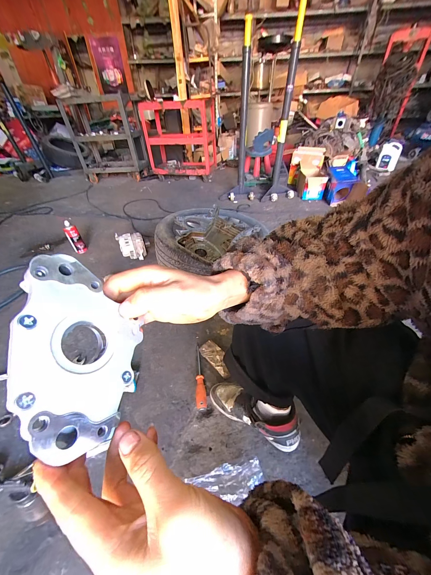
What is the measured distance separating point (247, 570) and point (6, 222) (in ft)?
7.797

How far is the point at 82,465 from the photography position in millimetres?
176

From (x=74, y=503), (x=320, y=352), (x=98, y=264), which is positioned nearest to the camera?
(x=74, y=503)

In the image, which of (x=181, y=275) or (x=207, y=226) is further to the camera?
(x=207, y=226)

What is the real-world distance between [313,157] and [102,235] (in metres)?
2.189

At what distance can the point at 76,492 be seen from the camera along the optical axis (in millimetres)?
149

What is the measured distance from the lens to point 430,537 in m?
0.209

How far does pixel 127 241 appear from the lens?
1.231 meters

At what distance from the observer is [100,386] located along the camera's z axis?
7.64 inches

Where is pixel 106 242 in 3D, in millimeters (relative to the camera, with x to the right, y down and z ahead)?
(-738, -306, 1508)

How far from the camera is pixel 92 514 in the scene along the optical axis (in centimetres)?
14.0

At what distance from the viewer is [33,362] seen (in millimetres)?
163

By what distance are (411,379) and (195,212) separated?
1.286m

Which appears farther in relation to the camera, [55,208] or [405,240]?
[55,208]

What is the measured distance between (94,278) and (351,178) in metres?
2.310

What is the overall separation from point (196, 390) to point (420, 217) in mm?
719

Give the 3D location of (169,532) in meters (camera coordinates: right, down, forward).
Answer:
(-0.026, 0.138, 0.125)

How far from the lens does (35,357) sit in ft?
0.538

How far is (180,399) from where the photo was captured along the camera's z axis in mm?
730

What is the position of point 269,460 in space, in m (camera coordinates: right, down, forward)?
(0.147, 0.471, 0.605)

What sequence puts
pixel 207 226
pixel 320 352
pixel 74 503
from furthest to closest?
pixel 207 226
pixel 320 352
pixel 74 503

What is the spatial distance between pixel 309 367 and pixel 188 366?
1.567 ft

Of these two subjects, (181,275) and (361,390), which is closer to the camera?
(181,275)
